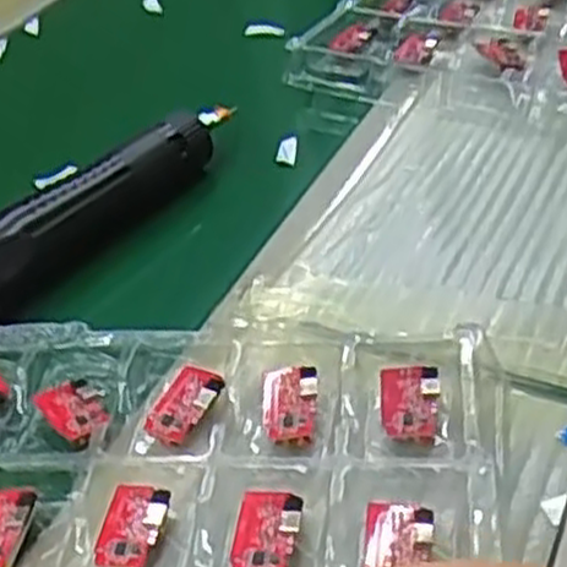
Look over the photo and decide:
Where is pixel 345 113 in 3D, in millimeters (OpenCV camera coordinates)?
(39, -107, 616)

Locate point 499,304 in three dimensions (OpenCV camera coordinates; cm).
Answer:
(9.3, 0.9, 41.9)

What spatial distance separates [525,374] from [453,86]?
0.237 m

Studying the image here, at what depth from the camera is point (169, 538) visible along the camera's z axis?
1.074 feet

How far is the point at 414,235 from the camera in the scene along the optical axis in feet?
1.523

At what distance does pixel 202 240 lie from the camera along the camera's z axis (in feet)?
1.763

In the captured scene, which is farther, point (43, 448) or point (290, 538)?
point (43, 448)

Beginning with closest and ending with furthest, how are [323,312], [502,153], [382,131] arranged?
[323,312], [502,153], [382,131]

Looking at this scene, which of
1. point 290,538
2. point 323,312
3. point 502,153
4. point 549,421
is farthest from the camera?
point 502,153

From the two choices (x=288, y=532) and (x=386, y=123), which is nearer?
(x=288, y=532)

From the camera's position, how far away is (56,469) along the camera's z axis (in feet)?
1.161

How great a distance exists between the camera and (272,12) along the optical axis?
113.9cm

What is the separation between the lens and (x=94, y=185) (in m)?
0.480

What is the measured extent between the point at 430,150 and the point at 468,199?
0.064 meters

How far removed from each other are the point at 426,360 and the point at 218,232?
0.195m

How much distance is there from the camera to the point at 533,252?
1.469 feet

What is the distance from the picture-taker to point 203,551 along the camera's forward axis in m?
0.317

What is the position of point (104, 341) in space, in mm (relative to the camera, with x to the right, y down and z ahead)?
(-76, 25, 409)

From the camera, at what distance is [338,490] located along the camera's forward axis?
1.051ft

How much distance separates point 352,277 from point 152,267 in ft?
0.459

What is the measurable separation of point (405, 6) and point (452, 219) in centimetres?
26.8

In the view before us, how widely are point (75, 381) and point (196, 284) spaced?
6.24 inches
